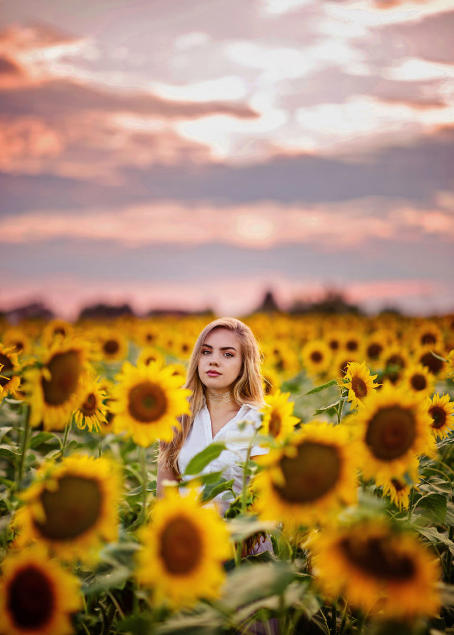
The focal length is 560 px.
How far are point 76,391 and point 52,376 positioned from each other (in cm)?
16

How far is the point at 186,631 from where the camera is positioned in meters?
1.68

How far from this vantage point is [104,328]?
39.6 feet

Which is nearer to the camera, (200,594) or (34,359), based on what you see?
(200,594)

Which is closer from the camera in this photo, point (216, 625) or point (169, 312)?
point (216, 625)

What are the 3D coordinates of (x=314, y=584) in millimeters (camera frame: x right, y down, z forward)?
(318, 976, 2059)

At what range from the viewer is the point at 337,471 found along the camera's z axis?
1.85 metres

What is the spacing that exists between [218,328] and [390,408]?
91.6 inches

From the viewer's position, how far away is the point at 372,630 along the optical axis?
6.09 feet

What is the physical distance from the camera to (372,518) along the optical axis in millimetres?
1506

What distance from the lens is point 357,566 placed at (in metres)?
1.52

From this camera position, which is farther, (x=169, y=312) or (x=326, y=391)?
(x=169, y=312)

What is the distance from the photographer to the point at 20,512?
188cm

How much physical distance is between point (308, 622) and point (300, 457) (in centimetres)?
168

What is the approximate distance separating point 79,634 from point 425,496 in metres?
2.02

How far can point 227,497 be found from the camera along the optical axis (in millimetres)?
2497

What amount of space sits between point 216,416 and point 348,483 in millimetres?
2310

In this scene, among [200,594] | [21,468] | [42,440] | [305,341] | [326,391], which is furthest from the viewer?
[305,341]

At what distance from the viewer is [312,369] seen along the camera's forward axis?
29.9 ft

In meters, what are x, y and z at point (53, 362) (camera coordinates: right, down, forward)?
(-0.62, 0.16, 2.02)

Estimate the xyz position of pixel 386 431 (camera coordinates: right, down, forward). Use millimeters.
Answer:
(590, 421, 2085)

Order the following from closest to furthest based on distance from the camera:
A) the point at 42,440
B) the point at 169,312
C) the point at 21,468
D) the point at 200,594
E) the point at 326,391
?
the point at 200,594
the point at 21,468
the point at 42,440
the point at 326,391
the point at 169,312

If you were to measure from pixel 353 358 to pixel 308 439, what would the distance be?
6.03m
